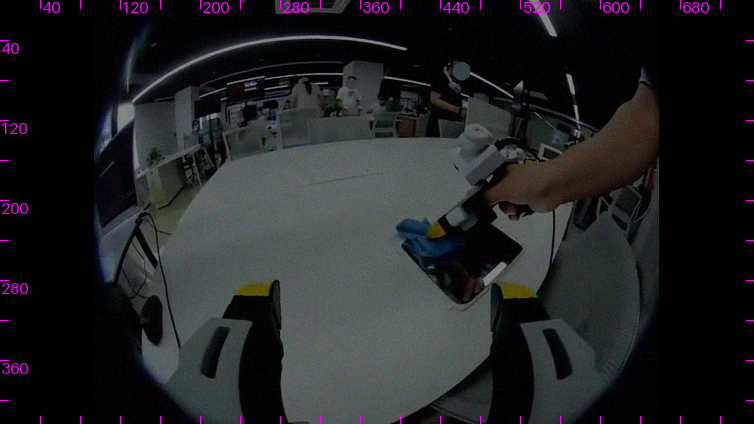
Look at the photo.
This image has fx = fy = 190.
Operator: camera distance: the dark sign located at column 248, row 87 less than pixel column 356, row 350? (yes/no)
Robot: no
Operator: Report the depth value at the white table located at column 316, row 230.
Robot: Depth: 38.0 centimetres.
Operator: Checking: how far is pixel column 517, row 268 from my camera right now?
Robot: It's roughly 28.6 centimetres from the lens.
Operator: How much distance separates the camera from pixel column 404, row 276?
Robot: It's roughly 28.6 centimetres from the lens.
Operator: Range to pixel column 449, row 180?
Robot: Its depth is about 65.6 centimetres.
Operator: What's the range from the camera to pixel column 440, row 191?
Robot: It's roughly 56.6 centimetres from the lens.
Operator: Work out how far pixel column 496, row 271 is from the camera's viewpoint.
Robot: It's about 27.9 centimetres away.
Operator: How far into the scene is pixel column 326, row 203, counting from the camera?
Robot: About 47.8 centimetres.
